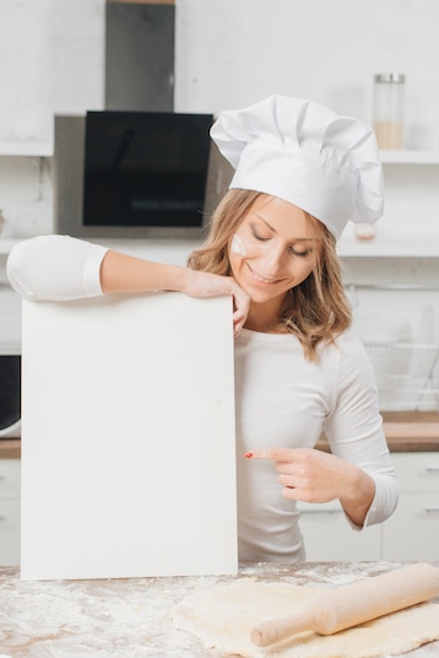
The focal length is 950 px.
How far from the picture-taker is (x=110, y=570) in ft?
4.48

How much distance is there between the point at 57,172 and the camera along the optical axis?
3.07m

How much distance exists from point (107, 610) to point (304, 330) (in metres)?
0.58

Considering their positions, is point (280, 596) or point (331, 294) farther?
point (331, 294)

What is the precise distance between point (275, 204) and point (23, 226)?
1.89 meters

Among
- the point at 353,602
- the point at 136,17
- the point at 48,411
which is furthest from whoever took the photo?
the point at 136,17

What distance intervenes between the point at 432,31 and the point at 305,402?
86.2 inches

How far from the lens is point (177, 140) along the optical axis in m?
2.96

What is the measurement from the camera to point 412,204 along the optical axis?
3.36 meters

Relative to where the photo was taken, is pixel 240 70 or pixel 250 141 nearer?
pixel 250 141

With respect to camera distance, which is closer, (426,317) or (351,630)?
(351,630)

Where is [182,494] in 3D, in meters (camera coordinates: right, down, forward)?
(-0.05, 0.24, 1.39)

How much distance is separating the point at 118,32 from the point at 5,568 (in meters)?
2.02

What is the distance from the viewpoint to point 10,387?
265 cm

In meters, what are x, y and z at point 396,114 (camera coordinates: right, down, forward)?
(0.58, -0.70, 3.13)

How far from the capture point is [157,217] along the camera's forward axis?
3088 millimetres

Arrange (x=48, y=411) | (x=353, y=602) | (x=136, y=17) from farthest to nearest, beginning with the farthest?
(x=136, y=17)
(x=48, y=411)
(x=353, y=602)

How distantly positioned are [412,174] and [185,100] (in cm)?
84

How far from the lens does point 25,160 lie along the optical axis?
125 inches

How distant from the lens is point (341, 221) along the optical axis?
1514 millimetres

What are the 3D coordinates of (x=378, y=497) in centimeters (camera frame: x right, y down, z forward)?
(25, 26, 150)

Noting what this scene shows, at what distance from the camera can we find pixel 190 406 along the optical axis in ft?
4.59

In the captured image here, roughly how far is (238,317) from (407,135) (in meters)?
2.12
